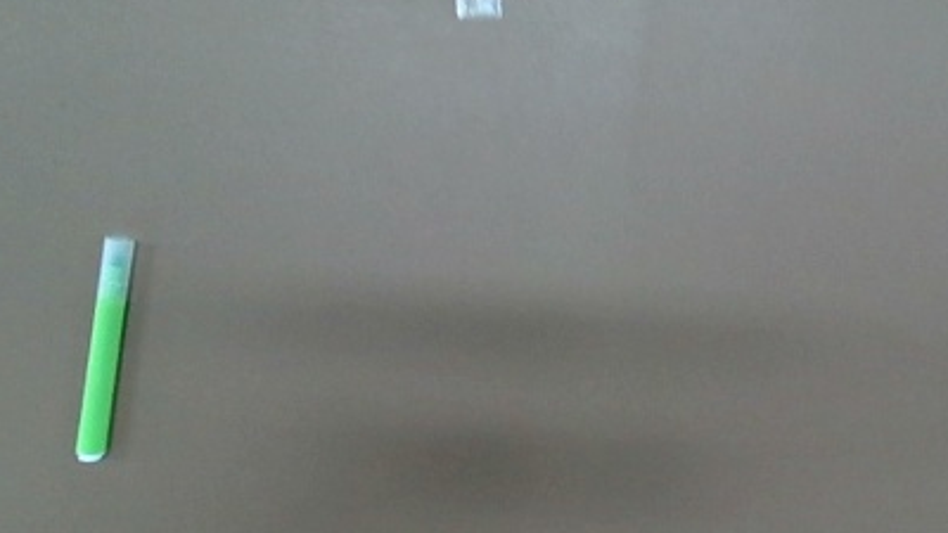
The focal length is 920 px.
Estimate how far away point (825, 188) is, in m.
0.534
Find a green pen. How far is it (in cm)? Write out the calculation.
Location: (103, 363)
Endpoints: (90, 459), (119, 239)
Size in the image = sqrt((119 - 90)^2 + (459 - 239)^2) = 222 px
Physical size: about 13.5 cm
Depth = focal length * physical size / size in the image = 920 * 13.5 / 222 = 55.9 cm
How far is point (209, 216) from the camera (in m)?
0.524
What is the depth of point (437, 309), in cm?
54.3
